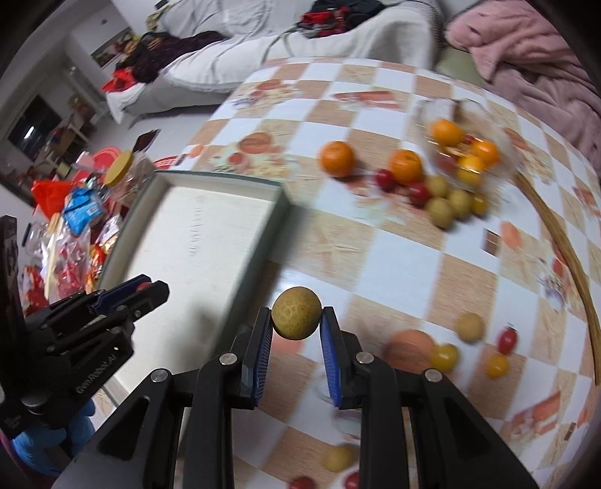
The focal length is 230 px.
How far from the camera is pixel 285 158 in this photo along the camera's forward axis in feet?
0.842

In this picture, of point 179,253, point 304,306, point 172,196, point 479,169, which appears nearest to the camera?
point 304,306

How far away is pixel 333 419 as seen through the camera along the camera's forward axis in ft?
0.498

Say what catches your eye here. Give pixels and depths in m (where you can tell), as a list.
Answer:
- round tan longan (296,318): 0.107 m
- long wooden stick (575,263)
- tray (210,233): 0.238 m

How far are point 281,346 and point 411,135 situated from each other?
0.275 m

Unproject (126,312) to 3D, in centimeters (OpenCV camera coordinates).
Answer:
(-10.8, 3.6, 11.7)

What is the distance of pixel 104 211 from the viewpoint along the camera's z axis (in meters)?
0.509

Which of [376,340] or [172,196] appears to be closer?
[376,340]

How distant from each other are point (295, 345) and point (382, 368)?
0.405 ft

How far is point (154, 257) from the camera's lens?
250 millimetres

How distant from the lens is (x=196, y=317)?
20.8cm

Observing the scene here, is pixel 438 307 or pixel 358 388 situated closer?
pixel 358 388

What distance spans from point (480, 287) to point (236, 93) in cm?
48.9

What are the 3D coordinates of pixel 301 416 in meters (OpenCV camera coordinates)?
(0.005, 0.132, 0.159)

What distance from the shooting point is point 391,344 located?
0.163 meters

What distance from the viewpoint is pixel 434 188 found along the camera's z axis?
18.0 centimetres

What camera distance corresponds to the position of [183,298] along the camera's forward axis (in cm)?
21.9

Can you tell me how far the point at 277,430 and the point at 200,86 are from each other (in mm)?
1410
